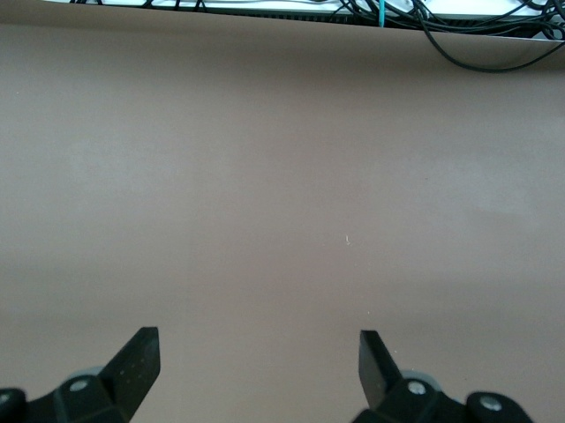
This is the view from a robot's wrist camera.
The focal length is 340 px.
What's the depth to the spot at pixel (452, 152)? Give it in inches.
22.3 inches
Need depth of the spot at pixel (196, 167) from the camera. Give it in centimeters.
56.3 centimeters
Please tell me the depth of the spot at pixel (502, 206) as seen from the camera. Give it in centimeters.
56.8 centimeters
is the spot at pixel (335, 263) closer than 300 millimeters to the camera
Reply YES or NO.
NO
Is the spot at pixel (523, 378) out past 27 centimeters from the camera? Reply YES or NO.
YES
